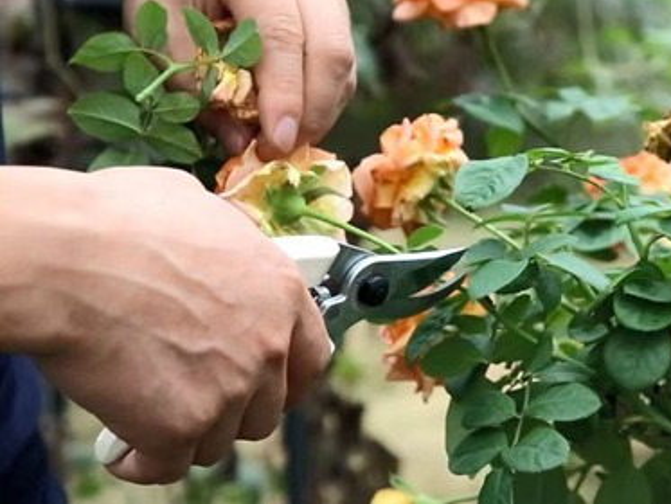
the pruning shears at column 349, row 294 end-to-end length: 0.189 metres.
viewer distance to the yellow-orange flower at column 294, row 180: 1.176 metres.
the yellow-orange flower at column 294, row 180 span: 0.064 metres.
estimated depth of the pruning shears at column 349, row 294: 1.155 metres.
